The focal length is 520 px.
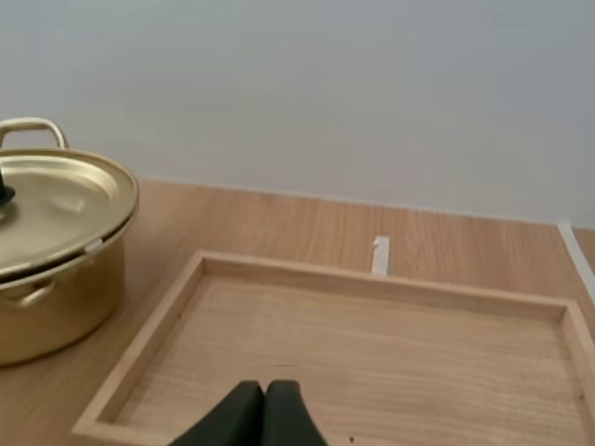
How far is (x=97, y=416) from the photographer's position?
0.786ft

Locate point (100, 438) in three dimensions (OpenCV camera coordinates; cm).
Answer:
(-9.0, 9.8, 23.0)

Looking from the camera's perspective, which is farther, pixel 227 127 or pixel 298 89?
pixel 227 127

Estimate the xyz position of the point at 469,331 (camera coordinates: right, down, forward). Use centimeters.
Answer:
(11.0, 7.0, 31.9)

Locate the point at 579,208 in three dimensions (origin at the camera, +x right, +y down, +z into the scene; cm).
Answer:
(25.4, -1.3, 45.0)

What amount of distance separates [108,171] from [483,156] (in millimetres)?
304

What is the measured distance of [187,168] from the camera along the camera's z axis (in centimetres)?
51.0

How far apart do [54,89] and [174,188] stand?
0.139 meters

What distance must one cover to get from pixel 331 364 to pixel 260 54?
27.3 cm

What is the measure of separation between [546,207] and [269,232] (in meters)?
0.251

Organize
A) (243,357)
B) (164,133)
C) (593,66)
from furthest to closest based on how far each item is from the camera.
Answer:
(164,133) > (593,66) > (243,357)

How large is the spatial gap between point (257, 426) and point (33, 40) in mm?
485

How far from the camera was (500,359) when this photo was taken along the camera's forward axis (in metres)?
0.298

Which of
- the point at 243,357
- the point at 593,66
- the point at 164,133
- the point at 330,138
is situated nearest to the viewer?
the point at 243,357

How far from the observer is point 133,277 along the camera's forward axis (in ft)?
1.242

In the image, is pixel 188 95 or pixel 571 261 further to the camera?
pixel 188 95

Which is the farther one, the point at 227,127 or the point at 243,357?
the point at 227,127

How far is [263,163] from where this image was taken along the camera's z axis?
1.612 feet

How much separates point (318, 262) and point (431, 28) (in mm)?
202

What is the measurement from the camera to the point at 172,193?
496 millimetres

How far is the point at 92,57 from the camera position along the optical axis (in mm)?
473

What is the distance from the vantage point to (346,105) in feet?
1.471

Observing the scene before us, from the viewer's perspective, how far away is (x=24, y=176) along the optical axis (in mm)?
360
